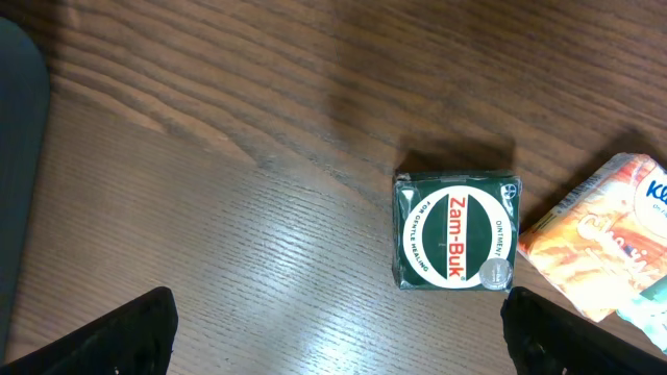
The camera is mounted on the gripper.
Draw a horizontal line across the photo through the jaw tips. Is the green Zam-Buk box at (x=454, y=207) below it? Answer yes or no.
No.

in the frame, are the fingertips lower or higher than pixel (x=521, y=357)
Higher.

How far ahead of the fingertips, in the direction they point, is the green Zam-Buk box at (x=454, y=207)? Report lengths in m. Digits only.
0.080

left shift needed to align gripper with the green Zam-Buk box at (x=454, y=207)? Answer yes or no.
No.

